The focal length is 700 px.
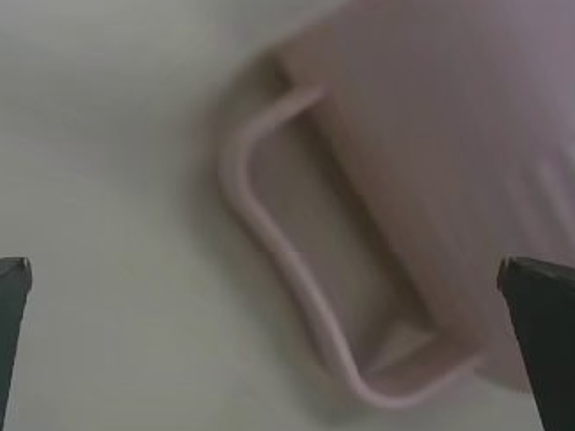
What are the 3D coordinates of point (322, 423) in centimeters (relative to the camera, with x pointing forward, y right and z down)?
(17.6, 0.8, 5.2)

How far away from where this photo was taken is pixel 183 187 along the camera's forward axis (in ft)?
0.544

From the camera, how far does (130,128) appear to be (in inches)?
6.31

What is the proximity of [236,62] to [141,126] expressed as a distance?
0.031 meters

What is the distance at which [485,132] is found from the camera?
14.9 centimetres

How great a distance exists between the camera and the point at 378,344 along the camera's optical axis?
0.184 metres

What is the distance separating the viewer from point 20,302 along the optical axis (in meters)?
0.094

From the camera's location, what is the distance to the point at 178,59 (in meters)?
0.169

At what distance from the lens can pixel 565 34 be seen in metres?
0.143

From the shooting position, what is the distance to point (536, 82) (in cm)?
14.4

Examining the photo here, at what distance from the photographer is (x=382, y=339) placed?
185 millimetres

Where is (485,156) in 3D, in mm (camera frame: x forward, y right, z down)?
(151, 41, -12)

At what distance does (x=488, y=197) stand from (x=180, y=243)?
2.73 inches

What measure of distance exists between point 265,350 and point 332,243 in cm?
3.2

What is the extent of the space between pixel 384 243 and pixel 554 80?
0.062 metres

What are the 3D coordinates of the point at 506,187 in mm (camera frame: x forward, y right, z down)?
(152, 46, -6)
